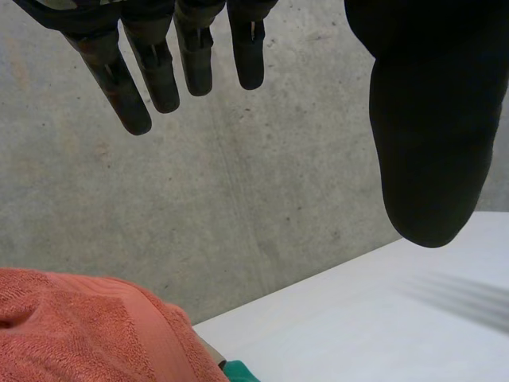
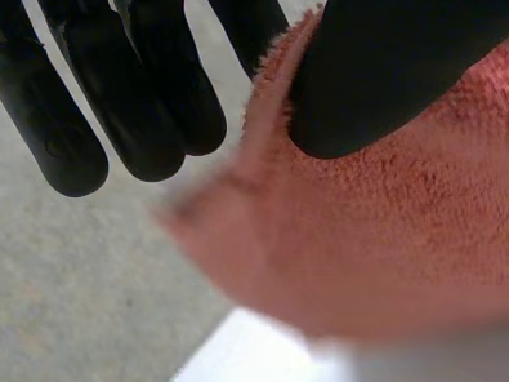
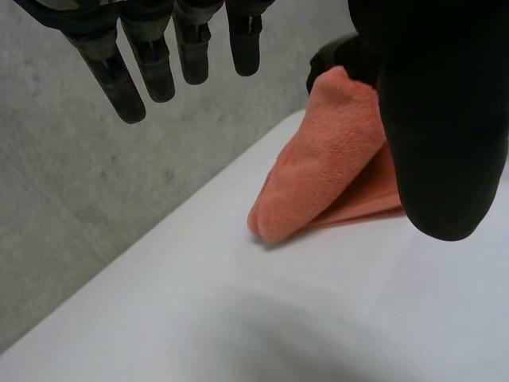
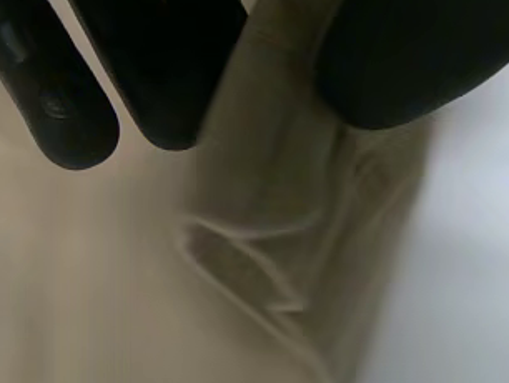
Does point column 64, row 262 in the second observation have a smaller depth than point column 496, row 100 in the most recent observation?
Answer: no
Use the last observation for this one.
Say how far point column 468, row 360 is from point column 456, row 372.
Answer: 5mm
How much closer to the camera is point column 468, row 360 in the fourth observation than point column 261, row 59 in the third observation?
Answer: 678mm
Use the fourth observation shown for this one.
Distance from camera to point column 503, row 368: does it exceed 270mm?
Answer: no
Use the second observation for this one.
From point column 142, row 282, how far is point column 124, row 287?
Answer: 21mm
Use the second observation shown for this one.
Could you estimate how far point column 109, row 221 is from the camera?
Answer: 580mm
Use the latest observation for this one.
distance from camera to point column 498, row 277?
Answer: 212mm
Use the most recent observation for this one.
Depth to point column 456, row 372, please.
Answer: 207mm
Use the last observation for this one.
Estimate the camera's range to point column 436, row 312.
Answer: 214mm
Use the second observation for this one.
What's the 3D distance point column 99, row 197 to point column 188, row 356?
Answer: 217mm
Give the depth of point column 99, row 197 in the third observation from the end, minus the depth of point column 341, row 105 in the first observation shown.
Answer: -223mm
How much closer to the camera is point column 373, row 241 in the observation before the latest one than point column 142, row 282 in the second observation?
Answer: 290mm
